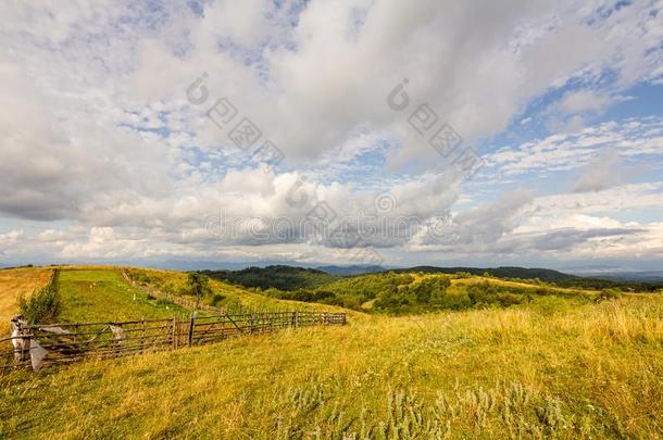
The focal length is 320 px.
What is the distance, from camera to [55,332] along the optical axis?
1503 cm

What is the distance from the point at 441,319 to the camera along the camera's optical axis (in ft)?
57.0

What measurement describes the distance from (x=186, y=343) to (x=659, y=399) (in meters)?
20.0

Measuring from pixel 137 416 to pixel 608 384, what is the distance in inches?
416

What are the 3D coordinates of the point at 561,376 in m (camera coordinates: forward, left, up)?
(7.38, -5.28, -3.59)

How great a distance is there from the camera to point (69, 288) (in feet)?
175

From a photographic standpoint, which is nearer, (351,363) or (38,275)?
(351,363)

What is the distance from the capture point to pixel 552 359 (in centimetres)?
835

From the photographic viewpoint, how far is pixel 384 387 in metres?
8.27

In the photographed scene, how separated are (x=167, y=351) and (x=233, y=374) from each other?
27.5 ft

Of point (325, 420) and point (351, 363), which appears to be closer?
point (325, 420)

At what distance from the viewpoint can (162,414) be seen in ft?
25.5

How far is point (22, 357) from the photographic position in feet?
43.6

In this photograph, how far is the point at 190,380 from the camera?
1059 centimetres

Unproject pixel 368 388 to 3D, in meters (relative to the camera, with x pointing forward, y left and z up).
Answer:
(8.45, -0.99, -4.43)

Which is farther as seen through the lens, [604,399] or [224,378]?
[224,378]

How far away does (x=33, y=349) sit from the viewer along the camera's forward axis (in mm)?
13383

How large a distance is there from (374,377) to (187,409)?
195 inches

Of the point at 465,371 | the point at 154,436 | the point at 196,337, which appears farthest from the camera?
the point at 196,337

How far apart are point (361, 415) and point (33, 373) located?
13822mm

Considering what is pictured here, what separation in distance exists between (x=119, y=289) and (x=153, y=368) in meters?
55.3

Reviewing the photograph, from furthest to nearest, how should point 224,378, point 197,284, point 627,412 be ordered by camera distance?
point 197,284, point 224,378, point 627,412

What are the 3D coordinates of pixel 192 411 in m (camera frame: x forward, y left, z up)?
(7.85, 3.38, -4.67)
